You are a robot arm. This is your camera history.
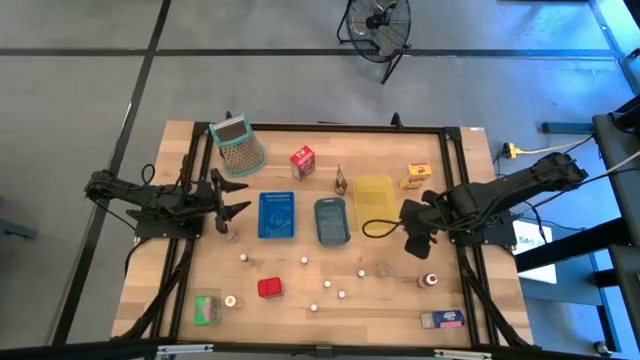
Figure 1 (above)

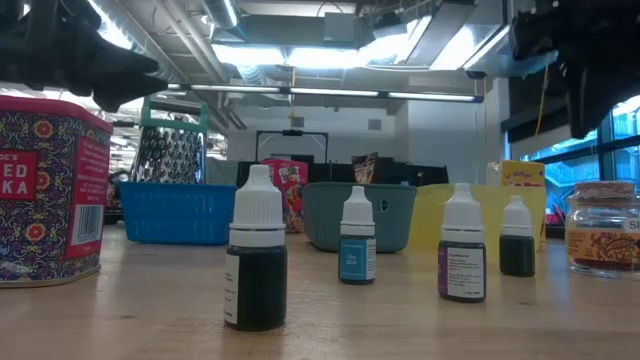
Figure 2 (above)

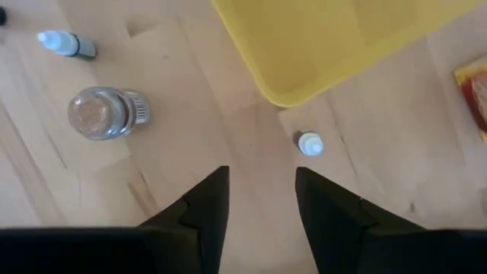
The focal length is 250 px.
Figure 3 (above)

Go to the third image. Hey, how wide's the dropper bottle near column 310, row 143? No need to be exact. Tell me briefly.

Somewhere near 2 cm.

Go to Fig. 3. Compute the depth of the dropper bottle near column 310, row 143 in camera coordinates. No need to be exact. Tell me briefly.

The depth is 18 cm.

